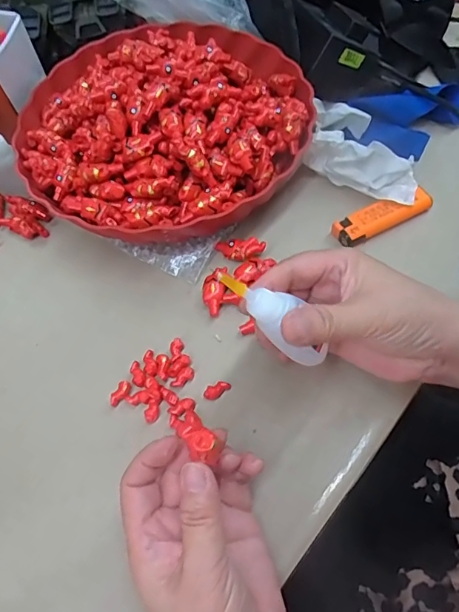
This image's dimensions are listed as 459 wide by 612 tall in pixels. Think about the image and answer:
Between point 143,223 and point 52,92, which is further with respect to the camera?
point 52,92

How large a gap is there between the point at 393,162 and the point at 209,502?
0.292m

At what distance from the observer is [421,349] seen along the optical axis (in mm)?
263

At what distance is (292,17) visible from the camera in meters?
0.418

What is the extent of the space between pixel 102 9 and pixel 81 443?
408 millimetres

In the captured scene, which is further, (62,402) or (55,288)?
(55,288)

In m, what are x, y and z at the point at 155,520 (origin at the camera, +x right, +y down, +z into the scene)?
(-0.039, 0.113, 0.246)

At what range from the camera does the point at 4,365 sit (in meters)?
0.346

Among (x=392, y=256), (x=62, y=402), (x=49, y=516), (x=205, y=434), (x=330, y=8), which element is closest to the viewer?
(x=205, y=434)

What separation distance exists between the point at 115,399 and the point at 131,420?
0.019 m

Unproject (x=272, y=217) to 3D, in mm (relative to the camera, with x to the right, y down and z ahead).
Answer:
(37, -75, 395)

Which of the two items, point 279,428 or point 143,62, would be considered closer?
point 279,428

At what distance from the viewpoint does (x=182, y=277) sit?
36.8cm

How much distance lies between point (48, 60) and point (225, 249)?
296 millimetres

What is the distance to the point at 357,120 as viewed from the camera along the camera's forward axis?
1.354 feet

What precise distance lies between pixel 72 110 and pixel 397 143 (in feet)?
0.927

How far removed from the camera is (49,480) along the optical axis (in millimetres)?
300

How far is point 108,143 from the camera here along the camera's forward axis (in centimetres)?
34.5

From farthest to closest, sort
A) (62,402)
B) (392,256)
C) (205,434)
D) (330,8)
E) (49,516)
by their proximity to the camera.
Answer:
(330,8) → (392,256) → (62,402) → (49,516) → (205,434)

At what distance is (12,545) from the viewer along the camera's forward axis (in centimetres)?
28.2

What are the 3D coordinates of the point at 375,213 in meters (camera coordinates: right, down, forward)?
(0.117, -0.074, 0.371)

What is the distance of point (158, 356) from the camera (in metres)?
0.328

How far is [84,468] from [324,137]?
31.2cm
